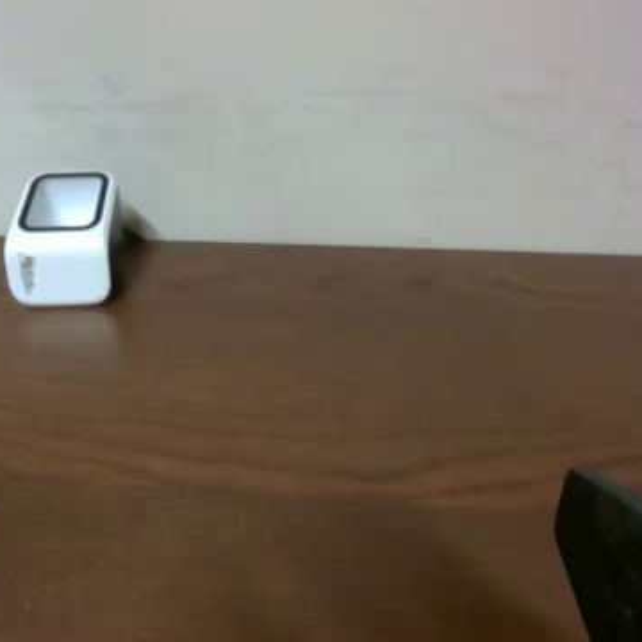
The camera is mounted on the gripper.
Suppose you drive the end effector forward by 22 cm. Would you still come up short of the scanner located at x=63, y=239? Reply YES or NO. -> YES
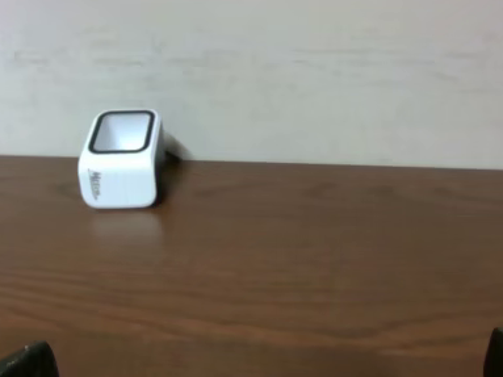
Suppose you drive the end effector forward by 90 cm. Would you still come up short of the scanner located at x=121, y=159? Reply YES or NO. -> NO
